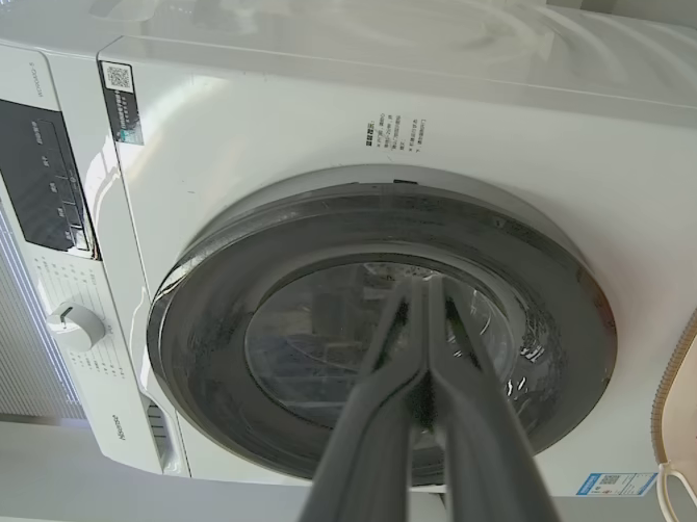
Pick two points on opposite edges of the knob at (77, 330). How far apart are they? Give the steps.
True size ≈ 5.1 cm
Edge pixels: (58, 307), (90, 346)
Size in pixels = √((90 - 58)² + (346 - 307)²) = 50 px
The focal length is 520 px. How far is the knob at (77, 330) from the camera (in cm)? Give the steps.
Depth = focal length · true size / size in pixels = 520 · 5.1 / 50 = 53.0 cm
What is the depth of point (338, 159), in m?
0.424
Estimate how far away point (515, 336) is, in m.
0.530
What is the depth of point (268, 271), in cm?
45.1
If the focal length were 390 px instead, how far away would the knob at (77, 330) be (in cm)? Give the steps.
Depth = focal length · true size / size in pixels = 390 · 5.1 / 50 = 39.8 cm
